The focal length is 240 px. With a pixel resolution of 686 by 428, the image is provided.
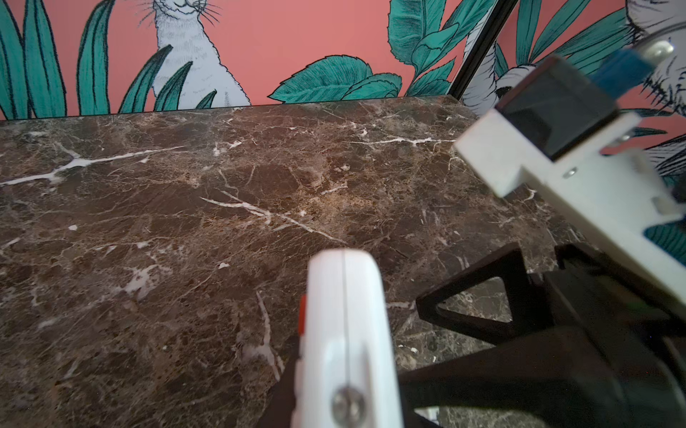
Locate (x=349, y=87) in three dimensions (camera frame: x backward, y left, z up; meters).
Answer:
(-0.530, -0.030, 0.244)

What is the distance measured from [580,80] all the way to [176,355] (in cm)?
26.9

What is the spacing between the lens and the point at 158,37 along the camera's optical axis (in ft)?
1.053

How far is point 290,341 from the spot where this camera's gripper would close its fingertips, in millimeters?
127

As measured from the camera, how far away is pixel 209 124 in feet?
1.149

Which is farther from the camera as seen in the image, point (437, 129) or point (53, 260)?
point (437, 129)

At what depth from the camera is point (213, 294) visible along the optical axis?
21.1cm

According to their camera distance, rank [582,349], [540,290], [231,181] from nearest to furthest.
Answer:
1. [582,349]
2. [540,290]
3. [231,181]

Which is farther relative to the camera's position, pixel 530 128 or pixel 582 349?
pixel 530 128

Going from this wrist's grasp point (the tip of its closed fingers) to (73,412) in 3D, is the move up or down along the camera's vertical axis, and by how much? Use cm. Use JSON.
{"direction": "down", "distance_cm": 7.0}

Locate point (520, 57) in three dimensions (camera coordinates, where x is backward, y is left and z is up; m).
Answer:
(-0.574, -0.442, 0.333)

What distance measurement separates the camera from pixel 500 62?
609mm

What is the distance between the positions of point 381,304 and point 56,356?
23.5cm

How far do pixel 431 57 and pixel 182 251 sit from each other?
0.651m

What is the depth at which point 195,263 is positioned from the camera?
0.734ft

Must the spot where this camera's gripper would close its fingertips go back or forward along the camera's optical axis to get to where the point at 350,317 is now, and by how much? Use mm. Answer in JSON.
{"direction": "back", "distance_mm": 27}

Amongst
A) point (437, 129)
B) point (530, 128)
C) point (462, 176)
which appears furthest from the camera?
point (437, 129)

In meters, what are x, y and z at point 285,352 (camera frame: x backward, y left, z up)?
(-0.196, 0.041, -0.112)

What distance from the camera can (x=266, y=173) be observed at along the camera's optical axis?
316 millimetres

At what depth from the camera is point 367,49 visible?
19.36 inches

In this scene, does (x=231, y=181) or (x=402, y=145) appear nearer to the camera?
(x=231, y=181)

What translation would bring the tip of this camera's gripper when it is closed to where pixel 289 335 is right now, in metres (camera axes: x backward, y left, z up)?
(-0.110, 0.039, -0.052)

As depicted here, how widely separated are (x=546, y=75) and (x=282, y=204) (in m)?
0.251

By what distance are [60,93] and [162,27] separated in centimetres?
15.2

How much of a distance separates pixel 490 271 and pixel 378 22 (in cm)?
48.4

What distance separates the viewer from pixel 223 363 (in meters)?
0.183

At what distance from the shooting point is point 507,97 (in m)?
0.096
